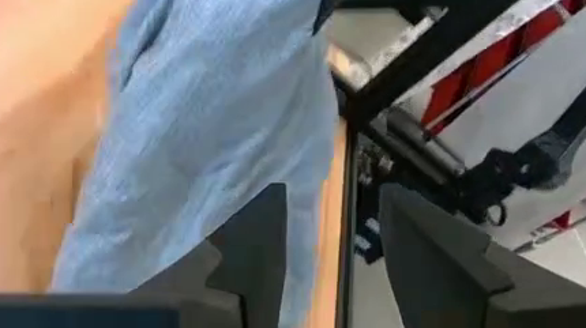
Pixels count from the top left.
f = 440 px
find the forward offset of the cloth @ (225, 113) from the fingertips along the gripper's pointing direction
Roughly 11.8 cm ahead of the tips.
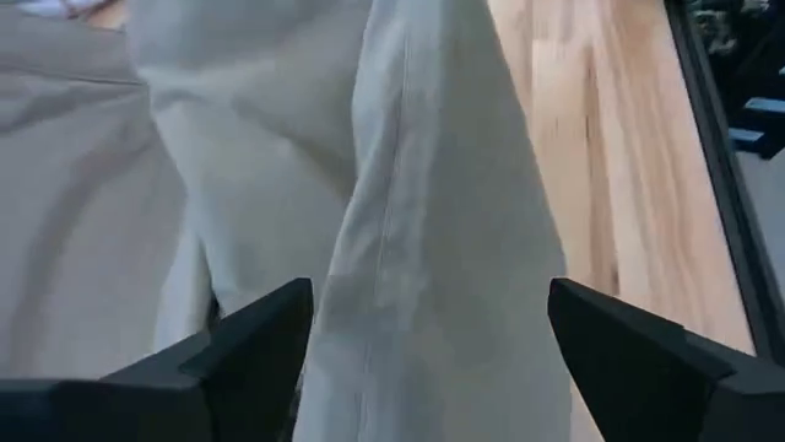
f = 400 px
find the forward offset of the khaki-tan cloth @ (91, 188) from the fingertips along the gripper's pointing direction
Roughly 12.9 cm ahead of the tips.
